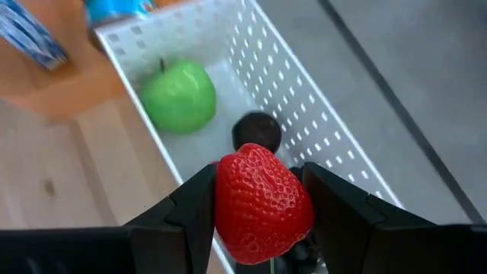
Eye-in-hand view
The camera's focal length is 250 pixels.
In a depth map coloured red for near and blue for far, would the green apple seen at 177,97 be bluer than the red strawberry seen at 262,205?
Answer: yes
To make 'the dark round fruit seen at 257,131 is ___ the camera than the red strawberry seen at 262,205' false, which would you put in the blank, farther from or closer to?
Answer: closer to
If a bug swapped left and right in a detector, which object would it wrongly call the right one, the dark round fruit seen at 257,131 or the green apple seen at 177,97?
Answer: the green apple
